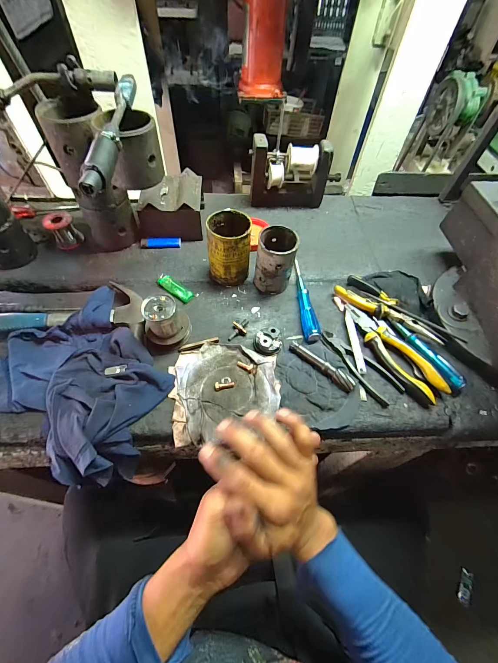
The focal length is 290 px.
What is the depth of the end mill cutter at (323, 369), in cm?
45.6
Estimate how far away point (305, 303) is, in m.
0.523
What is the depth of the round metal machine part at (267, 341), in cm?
48.0
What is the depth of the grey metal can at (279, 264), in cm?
52.1
